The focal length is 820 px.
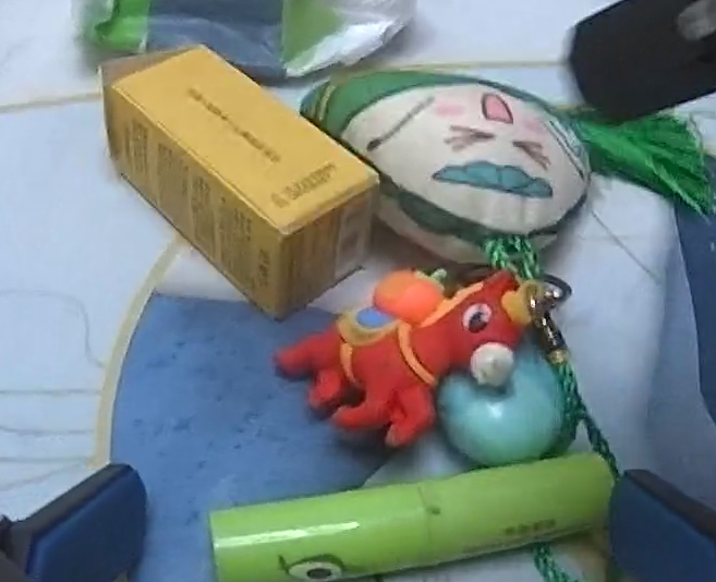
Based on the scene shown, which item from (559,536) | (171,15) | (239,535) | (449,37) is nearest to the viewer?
(239,535)

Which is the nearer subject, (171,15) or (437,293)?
(437,293)

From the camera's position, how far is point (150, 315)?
0.628 ft

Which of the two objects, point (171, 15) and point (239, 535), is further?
point (171, 15)

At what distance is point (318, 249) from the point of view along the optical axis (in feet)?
0.612

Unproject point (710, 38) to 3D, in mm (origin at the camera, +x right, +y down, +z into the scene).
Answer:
(39, -28, 82)

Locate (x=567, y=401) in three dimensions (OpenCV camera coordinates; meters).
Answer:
(0.044, 0.023, 0.166)

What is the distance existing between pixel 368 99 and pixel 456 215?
0.038 meters

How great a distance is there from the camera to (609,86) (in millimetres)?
97

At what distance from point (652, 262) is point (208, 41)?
0.493 ft

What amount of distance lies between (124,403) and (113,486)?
44mm

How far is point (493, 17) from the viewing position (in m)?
0.303

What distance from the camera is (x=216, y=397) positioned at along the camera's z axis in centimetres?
17.9

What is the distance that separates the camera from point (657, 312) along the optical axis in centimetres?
21.2

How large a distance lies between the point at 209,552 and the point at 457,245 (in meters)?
0.086

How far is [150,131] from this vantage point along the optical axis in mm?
193

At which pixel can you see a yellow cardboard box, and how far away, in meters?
(238, 179), 0.179 meters

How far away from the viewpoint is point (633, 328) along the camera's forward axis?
0.680 ft
